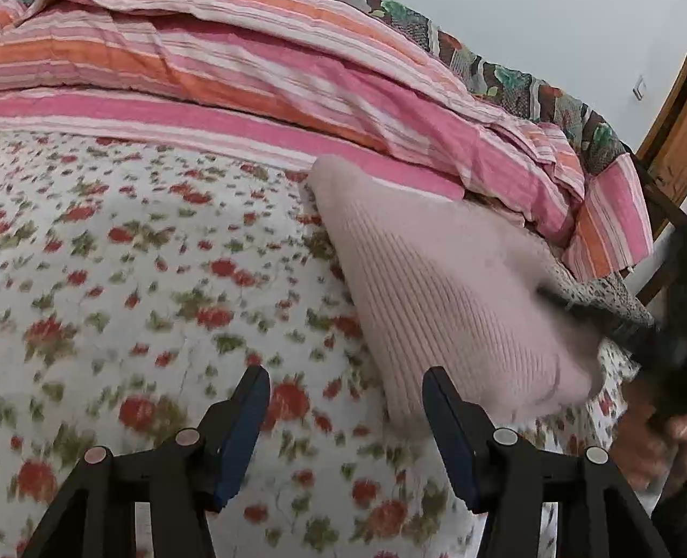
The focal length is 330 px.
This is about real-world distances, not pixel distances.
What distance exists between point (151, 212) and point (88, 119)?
8.66 inches

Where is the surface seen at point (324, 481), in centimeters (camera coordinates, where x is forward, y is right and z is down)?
(13.0, -0.9, 9.2)

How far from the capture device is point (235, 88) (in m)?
0.357

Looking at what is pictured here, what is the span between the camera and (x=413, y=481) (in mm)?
144

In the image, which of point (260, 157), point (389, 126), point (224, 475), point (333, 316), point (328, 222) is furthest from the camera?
point (389, 126)

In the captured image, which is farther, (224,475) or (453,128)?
(453,128)

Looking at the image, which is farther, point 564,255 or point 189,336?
point 564,255

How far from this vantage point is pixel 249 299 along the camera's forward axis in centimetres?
19.6

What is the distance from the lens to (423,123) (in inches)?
17.04

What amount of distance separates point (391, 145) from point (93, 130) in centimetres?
40.3

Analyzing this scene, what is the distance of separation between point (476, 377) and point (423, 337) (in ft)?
0.124

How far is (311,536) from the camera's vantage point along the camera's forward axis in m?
0.110

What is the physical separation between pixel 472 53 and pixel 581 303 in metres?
0.611

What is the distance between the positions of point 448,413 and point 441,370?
0.022 m

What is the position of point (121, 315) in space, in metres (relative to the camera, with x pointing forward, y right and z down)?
(0.147, -0.118, 0.018)

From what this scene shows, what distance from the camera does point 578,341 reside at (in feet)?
0.723

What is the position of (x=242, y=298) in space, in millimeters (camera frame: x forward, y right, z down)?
(194, -61, 12)

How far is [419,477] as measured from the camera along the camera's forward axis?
0.481ft

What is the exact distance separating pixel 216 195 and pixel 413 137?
31.0 centimetres

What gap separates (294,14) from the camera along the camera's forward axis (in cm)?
32.8

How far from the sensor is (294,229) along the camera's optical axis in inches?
11.01

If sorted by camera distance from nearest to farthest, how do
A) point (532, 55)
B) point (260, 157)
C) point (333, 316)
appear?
1. point (333, 316)
2. point (260, 157)
3. point (532, 55)

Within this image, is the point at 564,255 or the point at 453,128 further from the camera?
the point at 564,255
